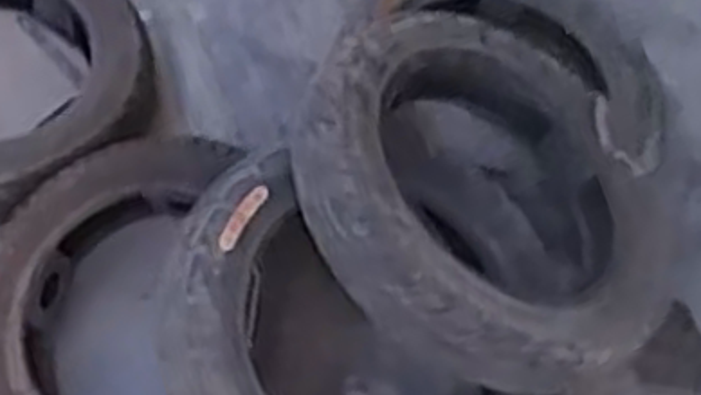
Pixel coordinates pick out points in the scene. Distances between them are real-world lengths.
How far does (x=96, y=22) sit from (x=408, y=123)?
408mm

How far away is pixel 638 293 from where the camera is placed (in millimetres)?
1073

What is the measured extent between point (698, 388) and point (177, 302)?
50.6 cm

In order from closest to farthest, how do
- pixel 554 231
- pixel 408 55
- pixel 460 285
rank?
pixel 460 285 < pixel 408 55 < pixel 554 231

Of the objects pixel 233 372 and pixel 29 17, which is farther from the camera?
pixel 29 17

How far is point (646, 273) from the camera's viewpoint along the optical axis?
110.2 cm

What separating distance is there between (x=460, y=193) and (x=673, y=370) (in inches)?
10.88

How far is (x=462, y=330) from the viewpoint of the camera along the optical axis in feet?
3.23

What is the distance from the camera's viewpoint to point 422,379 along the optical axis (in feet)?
3.89

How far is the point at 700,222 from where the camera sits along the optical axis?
1.32 meters

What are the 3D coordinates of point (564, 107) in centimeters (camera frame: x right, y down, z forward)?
(20.3, -8.6, 118.1)

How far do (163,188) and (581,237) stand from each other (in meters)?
0.41

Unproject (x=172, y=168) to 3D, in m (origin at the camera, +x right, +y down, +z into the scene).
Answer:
(-0.176, -0.028, 1.213)

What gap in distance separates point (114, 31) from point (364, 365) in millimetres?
532

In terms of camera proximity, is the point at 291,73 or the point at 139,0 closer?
the point at 291,73

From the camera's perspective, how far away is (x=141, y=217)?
1279mm

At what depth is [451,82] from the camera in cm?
115.6

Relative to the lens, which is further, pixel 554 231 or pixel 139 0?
pixel 139 0

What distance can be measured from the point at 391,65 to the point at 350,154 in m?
0.14

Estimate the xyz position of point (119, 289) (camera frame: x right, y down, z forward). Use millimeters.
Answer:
(-241, 96, 1288)

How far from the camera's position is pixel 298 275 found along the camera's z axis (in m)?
1.12

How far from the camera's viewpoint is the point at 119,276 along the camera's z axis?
1287 mm

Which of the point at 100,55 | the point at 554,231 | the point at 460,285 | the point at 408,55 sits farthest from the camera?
the point at 100,55
